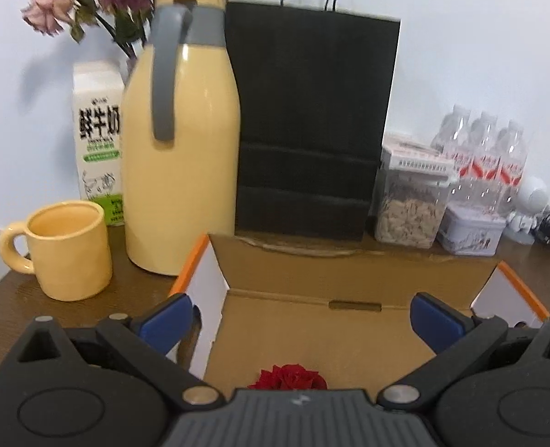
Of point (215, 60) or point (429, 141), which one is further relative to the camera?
point (429, 141)

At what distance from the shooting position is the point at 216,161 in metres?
0.350

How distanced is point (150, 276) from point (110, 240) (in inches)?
4.25

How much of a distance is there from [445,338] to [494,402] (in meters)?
0.055

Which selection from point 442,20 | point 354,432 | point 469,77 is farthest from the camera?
point 469,77

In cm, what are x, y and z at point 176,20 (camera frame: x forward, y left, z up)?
(24.5, 8.6, 16.9)

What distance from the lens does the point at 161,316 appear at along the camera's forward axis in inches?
4.47

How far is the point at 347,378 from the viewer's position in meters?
0.270

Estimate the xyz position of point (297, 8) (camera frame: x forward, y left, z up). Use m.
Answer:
(0.394, -0.026, 0.287)

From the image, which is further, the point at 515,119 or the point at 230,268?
the point at 515,119

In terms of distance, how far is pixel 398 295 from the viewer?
1.153ft

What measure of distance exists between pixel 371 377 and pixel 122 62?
1.624ft

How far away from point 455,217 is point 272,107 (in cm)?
32.6

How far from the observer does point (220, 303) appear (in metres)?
0.332

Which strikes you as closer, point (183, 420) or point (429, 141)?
point (183, 420)

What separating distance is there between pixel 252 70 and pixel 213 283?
287 millimetres

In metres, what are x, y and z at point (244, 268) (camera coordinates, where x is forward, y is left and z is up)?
(0.349, 0.031, -0.046)

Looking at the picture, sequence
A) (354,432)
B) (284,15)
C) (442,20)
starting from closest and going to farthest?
(354,432) → (284,15) → (442,20)

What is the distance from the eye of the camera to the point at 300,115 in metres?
0.450

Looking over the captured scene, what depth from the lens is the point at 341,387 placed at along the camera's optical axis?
260 millimetres

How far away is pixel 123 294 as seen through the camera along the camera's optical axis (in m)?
0.340

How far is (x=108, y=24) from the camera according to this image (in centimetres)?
38.2

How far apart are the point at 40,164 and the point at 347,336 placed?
2.267 ft
